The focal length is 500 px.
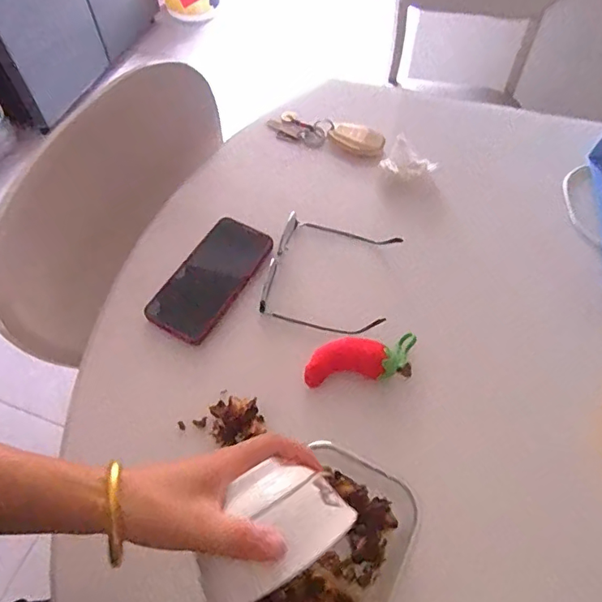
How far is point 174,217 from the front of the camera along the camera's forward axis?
661mm

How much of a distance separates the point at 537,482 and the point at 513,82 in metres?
1.121

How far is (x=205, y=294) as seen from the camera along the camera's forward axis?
1.948 ft

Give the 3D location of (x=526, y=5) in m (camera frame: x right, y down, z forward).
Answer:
(0.520, -0.681, 1.161)

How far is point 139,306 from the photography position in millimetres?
579

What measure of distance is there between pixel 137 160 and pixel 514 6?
3.264ft

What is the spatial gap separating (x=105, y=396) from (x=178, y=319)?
0.114 meters

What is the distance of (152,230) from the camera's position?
0.657m

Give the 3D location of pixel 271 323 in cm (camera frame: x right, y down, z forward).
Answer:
(-3.4, 2.6, 57.9)

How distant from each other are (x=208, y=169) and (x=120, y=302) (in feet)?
0.778

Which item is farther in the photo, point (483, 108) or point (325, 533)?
point (483, 108)

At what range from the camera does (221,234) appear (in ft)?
2.089

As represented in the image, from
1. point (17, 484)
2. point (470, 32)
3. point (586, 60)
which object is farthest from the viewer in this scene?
point (470, 32)

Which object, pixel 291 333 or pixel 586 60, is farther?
pixel 586 60

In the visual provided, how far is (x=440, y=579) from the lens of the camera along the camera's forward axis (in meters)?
0.491

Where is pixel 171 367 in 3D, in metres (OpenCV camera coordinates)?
(-0.141, 0.072, 0.551)

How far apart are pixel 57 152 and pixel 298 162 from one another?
310mm

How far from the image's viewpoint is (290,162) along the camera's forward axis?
28.09 inches

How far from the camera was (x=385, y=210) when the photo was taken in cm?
67.0

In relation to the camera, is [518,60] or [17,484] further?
[518,60]

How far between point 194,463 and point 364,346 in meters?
0.251

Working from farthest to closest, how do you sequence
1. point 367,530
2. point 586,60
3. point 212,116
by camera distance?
1. point 586,60
2. point 212,116
3. point 367,530

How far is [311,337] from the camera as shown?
57.4cm
